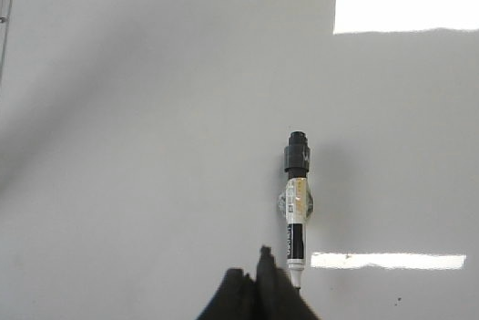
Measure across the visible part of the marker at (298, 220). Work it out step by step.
Real size ≈ 12.9 cm
Opposite edges: (297, 131), (300, 288)
Size in pixels = √((300 − 297)² + (288 − 131)²) = 157 px
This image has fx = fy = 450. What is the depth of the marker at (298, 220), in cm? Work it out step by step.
Depth = focal length × real size / size in pixels = 450 × 12.9 / 157 = 37.0 cm
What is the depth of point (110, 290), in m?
0.38
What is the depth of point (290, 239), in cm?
35.4
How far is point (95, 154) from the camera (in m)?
0.41
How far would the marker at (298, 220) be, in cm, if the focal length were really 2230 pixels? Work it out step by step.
Depth = focal length × real size / size in pixels = 2230 × 12.9 / 157 = 183.2 cm
